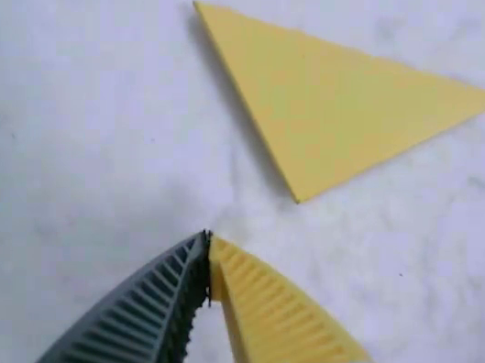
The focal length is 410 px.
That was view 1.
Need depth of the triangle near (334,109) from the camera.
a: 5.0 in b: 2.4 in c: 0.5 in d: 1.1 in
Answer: a
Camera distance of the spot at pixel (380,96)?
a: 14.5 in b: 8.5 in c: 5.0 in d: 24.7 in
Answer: c
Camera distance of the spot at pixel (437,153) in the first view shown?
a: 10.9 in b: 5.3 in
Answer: b
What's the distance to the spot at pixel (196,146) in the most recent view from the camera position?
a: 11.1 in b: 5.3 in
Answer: b
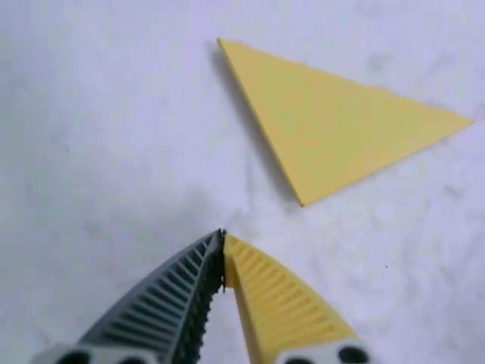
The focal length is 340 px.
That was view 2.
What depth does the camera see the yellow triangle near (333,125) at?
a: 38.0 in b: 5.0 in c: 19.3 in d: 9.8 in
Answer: b
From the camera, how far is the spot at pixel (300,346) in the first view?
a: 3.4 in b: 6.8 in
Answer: a
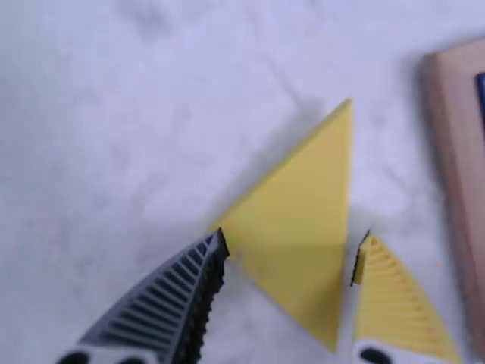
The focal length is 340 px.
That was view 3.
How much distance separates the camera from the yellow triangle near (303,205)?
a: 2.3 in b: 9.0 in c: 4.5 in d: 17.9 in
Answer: c
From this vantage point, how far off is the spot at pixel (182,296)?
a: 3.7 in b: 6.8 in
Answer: a
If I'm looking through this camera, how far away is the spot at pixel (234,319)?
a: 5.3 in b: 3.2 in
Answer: a
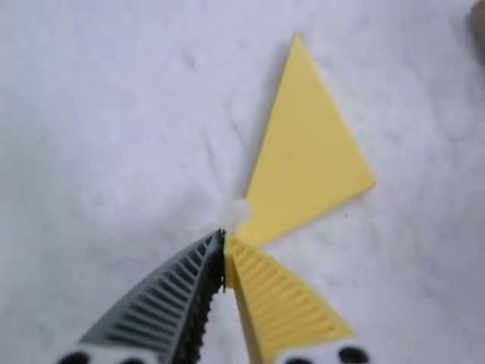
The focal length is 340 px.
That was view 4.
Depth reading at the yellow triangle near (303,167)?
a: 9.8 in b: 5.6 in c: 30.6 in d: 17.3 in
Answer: b
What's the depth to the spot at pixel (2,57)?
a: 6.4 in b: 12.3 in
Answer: a
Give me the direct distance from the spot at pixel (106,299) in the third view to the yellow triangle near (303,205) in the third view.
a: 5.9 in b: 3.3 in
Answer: b
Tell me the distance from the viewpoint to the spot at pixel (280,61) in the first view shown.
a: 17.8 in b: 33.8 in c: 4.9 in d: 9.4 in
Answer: c
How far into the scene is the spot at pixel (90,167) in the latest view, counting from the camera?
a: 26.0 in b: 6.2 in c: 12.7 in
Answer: b
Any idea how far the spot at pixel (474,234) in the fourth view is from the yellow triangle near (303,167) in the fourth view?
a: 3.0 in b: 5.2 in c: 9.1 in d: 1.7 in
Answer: a
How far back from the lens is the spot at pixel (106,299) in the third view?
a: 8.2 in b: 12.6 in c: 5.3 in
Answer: c
